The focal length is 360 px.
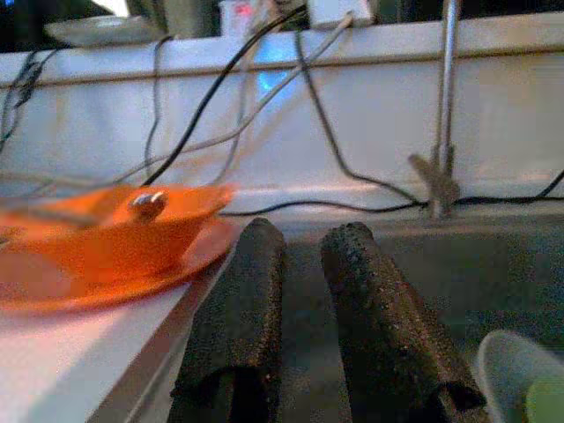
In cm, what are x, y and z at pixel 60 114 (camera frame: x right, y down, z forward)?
(-31.1, -13.1, 49.8)

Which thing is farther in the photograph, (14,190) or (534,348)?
(14,190)

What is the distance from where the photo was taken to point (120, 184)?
0.50 metres

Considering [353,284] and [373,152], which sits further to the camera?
[373,152]

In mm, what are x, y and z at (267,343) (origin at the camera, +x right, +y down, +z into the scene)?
(-2, 23, 59)

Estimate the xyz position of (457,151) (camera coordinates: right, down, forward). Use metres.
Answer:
(0.242, -0.076, 0.482)

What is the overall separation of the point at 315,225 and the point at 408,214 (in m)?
0.13

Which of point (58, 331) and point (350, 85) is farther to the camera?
point (350, 85)

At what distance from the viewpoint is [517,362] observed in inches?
12.60

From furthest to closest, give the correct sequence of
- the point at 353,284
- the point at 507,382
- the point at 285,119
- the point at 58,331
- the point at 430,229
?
the point at 285,119
the point at 430,229
the point at 507,382
the point at 58,331
the point at 353,284

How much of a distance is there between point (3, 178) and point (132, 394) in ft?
1.67

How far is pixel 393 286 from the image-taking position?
0.07 m

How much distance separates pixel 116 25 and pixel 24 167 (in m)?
0.26

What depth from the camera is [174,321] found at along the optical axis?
0.24m

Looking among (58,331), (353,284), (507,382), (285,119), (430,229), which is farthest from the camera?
(285,119)

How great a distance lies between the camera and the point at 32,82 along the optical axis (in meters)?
0.43

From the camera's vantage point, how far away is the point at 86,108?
0.49 metres

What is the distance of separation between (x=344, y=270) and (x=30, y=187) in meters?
0.58

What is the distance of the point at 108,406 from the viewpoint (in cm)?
16.2

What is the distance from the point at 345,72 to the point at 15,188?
50.2cm

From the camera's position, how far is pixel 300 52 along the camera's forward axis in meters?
0.40

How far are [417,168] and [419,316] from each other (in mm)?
372

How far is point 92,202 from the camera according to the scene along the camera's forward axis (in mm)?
379
